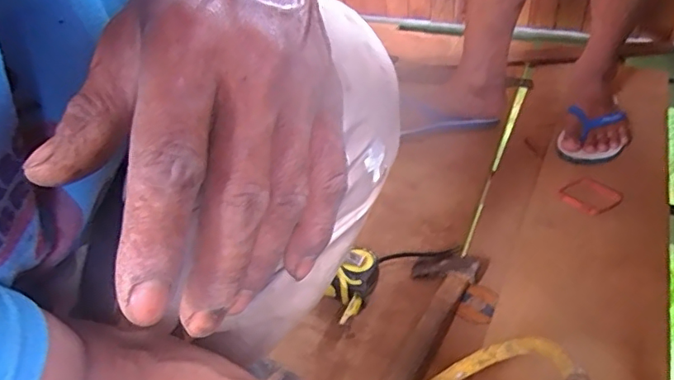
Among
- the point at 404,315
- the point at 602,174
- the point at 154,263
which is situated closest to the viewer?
the point at 154,263

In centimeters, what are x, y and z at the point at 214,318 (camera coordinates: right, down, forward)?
(-4.4, 4.6, 19.0)

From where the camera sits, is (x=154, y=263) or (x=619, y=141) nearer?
(x=154, y=263)

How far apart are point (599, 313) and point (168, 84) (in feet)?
2.08

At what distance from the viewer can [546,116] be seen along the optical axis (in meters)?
1.05

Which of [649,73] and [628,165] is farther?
[649,73]

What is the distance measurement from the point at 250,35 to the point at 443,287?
570 millimetres

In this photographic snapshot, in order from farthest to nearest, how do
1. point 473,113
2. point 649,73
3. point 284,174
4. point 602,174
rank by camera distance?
point 649,73
point 473,113
point 602,174
point 284,174

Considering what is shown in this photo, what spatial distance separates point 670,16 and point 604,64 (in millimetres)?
437

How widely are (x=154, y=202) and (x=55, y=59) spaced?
126 mm

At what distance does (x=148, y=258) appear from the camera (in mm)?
157

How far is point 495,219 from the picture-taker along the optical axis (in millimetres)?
844

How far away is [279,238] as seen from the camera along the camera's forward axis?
200 millimetres

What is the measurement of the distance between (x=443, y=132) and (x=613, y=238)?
36.7cm

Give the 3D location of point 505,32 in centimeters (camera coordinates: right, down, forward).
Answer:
(29.2, -27.3, 92.5)

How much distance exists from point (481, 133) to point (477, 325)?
1.500 feet

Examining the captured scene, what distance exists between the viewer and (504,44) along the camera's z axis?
3.094ft

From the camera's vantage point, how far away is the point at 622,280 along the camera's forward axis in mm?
698

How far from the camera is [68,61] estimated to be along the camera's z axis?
0.24 metres

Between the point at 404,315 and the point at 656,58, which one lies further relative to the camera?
the point at 656,58

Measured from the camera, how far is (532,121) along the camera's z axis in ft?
3.50

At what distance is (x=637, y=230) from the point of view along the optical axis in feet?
2.55

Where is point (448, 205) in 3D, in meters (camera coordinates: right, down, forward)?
(0.183, 0.025, 0.870)
